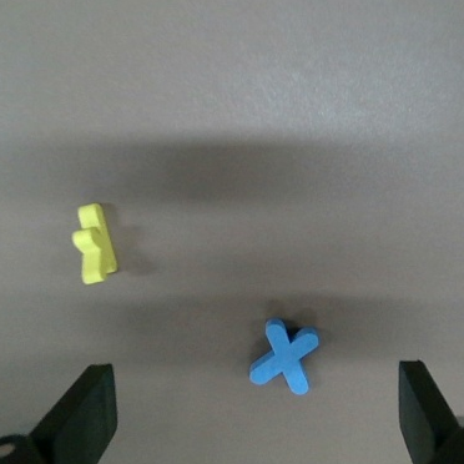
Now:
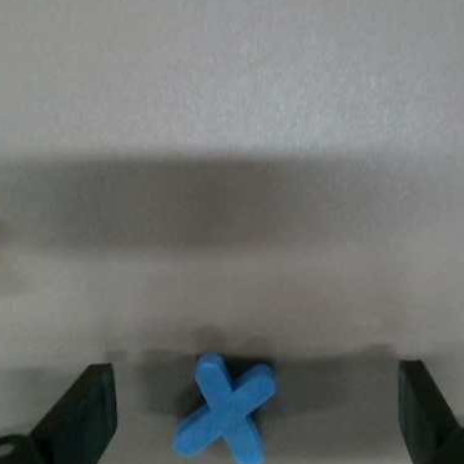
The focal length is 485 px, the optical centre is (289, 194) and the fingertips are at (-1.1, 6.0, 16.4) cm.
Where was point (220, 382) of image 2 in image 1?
[282, 337]
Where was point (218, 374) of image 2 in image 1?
[281, 332]
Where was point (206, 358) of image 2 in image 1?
[272, 321]
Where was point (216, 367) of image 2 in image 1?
[279, 327]
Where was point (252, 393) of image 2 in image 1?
[303, 345]
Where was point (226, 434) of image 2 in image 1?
[284, 371]
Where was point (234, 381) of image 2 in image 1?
[291, 336]
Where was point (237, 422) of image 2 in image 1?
[292, 363]
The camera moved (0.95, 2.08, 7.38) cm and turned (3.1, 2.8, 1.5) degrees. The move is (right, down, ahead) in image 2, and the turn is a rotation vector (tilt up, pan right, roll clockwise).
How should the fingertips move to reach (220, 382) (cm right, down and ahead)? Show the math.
In image 1: (282, 337)
Lens distortion: small
Corrected for the turn = (282, 337) rotated by (-3.1, -2.8, -1.5) degrees = (262, 367)
Disparity in x = 262 − 220 = 42 px
Pixels from centre = 262 − 289 = -27 px
Depth = (focal length × move right − pixels from centre × move ahead) / disparity = (485 × 0.95 − (-27) × 7.38) / 42 = (460.75 − (-199.26)) / 42 = 660.01 / 42 = 15.7 cm
Right of the camera = (x − centre x) × depth / focal length = (220 − 289) × 15.7 / 485 = -2.2 cm
Down from the camera = (y − centre y) × depth / focal length = (382 − 194) × 15.7 / 485 = 6.1 cm
Offset = (right, down, depth) − fingertips = (-2.2, 6.1, 15.7) − (-1.1, 6.0, 16.4) = (-1.1, 0.1, -0.7) cm
Would the fingertips close on that exact spot? yes
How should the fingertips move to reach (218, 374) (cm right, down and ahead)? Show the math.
In image 1: (281, 332)
Lens distortion: small
Corrected for the turn = (281, 332) rotated by (-3.1, -2.8, -1.5) degrees = (261, 362)
Disparity in x = 261 − 218 = 43 px
Pixels from centre = 261 − 289 = -28 px
Depth = (focal length × move right − pixels from centre × move ahead) / disparity = (485 × 0.95 − (-28) × 7.38) / 43 = (460.75 − (-206.64)) / 43 = 667.39 / 43 = 15.5 cm
Right of the camera = (x − centre x) × depth / focal length = (218 − 289) × 15.5 / 485 = -2.3 cm
Down from the camera = (y − centre y) × depth / focal length = (374 − 194) × 15.5 / 485 = 5.8 cm
Offset = (right, down, depth) − fingertips = (-2.3, 5.8, 15.5) − (-1.1, 6.0, 16.4) = (-1.2, -0.2, -0.9) cm
Would the fingertips close on that exact spot? yes
